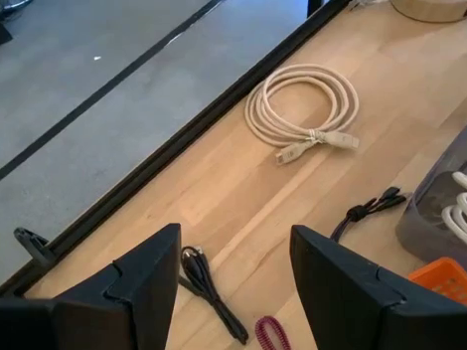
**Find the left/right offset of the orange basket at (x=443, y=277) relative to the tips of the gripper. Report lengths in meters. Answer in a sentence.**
To be in line with the orange basket at (x=443, y=277), the fingertips should slide 0.208 meters to the right.

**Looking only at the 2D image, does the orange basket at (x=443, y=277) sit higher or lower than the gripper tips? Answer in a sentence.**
The orange basket at (x=443, y=277) is lower in the 2D image.

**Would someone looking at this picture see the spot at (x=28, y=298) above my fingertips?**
No.

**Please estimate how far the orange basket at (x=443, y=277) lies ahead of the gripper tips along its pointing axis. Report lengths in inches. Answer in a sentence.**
To be level with the orange basket at (x=443, y=277), the gripper must still advance 5.8 inches.

